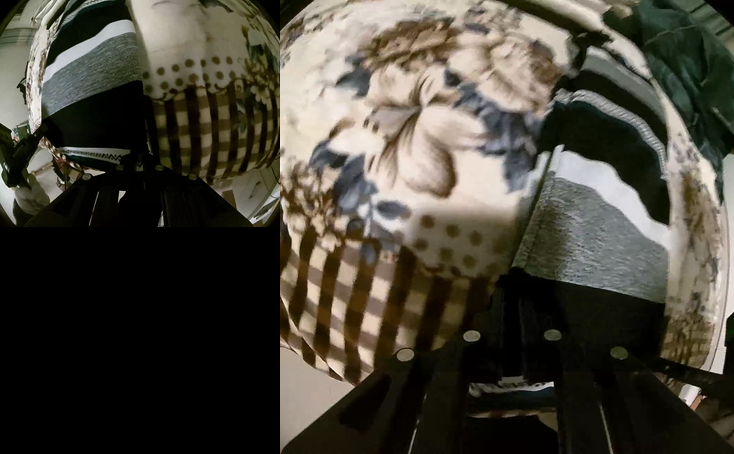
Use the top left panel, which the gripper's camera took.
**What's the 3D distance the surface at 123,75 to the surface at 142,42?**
1.7 in

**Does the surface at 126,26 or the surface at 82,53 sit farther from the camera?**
the surface at 82,53

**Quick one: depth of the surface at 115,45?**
3.9 in

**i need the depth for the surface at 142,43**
3.7 in

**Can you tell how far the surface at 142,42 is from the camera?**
3.6 in

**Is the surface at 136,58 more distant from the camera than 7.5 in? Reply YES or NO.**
NO

